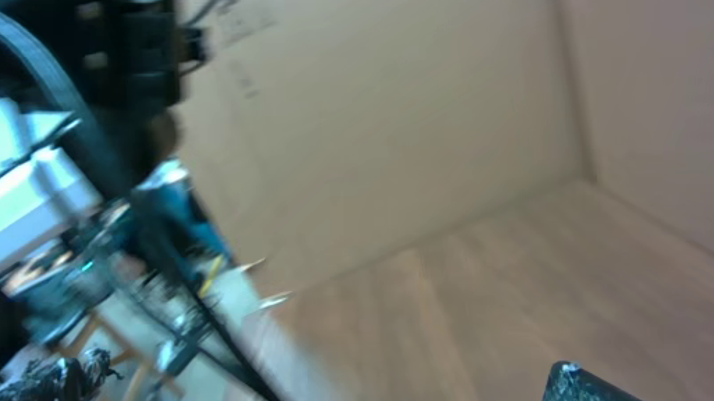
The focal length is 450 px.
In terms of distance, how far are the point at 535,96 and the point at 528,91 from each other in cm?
1.9

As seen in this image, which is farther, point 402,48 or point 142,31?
point 402,48

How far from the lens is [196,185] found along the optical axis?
91.9 cm

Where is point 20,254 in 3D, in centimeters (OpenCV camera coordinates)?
(-26.0, 4.1, 32.8)

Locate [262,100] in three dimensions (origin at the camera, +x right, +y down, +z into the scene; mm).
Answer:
(-183, -192, 869)

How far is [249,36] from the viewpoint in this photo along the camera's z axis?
82.7 centimetres

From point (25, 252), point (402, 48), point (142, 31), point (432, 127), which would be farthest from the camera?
point (432, 127)

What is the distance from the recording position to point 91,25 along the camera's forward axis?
0.196 metres

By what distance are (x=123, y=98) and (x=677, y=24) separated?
0.634 metres

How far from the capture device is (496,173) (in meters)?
0.982

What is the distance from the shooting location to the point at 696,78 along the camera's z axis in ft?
1.887

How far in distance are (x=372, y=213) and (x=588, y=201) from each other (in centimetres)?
42.3

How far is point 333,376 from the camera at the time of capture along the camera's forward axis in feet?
2.412

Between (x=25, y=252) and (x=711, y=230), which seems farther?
(x=711, y=230)

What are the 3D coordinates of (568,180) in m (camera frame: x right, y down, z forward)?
(0.453, -0.042, 1.002)

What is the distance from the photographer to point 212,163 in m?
0.903

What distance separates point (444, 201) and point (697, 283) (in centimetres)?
46.6

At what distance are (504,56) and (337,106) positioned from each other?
33.3 cm

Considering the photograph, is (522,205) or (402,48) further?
(522,205)

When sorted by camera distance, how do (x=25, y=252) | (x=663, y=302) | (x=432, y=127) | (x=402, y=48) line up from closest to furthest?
(x=25, y=252)
(x=663, y=302)
(x=402, y=48)
(x=432, y=127)

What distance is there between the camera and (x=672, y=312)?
60.2 cm

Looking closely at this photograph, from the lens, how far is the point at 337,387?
2.328 ft

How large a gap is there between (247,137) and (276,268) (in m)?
0.304
